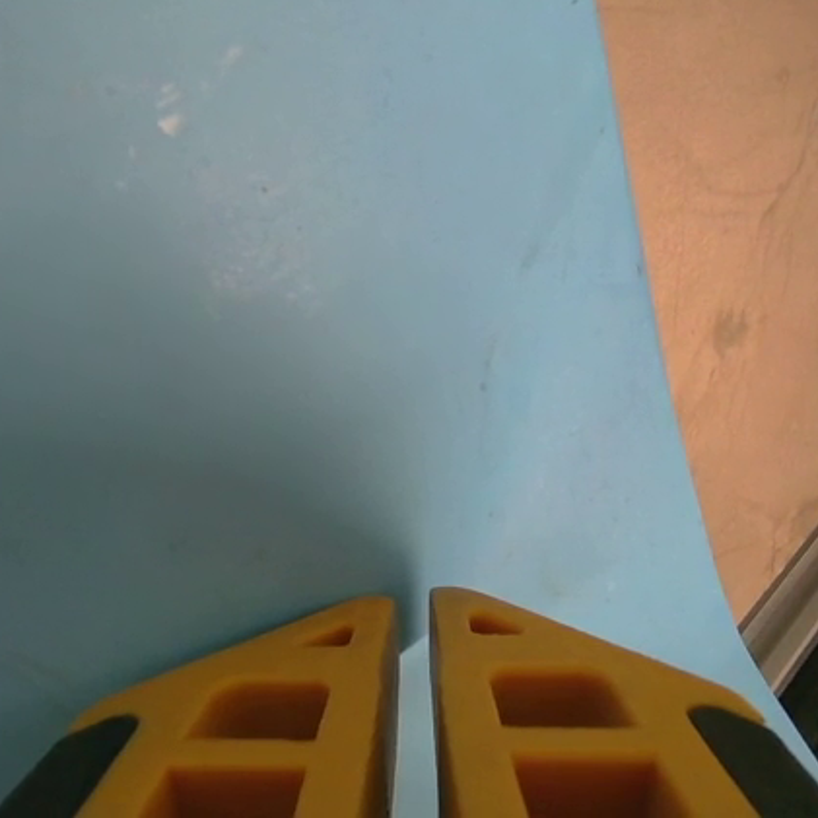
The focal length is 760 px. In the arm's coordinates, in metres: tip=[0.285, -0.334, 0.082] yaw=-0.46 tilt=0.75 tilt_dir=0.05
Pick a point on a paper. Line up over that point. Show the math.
Paper: at (173, 274)
Going straight down, the gripper lands at: (404, 623)
Offset right in the image ≈ -0.030 m
Offset up in the image ≈ 0.043 m
Image right, in the arm's axes = (cos(yaw), sin(yaw)) = (cos(-0.46), sin(-0.46)) = (0.896, -0.444)
Image up, in the arm's axes = (-sin(yaw), cos(yaw)) = (0.444, 0.896)
Move = offset right · image right + offset up · image up = -0.030 · (0.896, -0.444) + 0.043 · (0.444, 0.896) = (-0.008, 0.052) m
New position = tip + move = (0.285, -0.334) + (-0.008, 0.052) = (0.277, -0.282) m
Length of the move = √((-0.008)² + 0.052²) = 0.053 m
Lined up before the move (within 0.02 m)? 0.053 ≥ 0.02, so no
